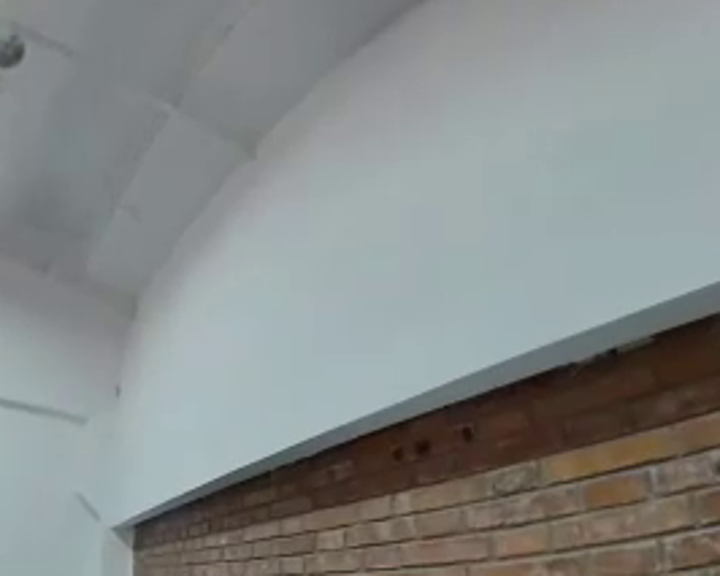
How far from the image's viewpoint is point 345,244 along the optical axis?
1188 millimetres

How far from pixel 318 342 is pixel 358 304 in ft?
0.523

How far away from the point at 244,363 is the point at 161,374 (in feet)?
3.470

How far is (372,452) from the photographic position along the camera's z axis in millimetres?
964

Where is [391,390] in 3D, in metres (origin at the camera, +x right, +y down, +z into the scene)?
(0.059, 0.203, 0.807)

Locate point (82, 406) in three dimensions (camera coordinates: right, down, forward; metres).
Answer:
(-2.026, 0.708, 2.706)

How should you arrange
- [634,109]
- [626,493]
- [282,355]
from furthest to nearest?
[282,355]
[634,109]
[626,493]

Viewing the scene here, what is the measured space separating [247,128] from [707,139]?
7.154 feet

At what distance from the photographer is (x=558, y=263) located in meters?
0.651

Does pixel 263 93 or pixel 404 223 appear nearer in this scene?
pixel 404 223

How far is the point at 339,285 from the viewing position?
1117 mm

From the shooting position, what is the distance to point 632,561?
1.435ft

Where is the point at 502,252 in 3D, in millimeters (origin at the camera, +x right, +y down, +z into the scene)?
(259, -74, 755)

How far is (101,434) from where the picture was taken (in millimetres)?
2660

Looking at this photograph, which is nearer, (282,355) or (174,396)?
(282,355)

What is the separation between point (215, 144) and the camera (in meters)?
2.398

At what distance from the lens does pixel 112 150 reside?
243.8 cm

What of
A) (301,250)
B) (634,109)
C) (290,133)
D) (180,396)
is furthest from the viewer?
(290,133)

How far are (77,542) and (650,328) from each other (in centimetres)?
315.5

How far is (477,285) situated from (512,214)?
6.16 inches

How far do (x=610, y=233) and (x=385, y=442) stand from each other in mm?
677

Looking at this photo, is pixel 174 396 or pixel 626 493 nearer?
pixel 626 493

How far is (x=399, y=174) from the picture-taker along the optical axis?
3.765 feet
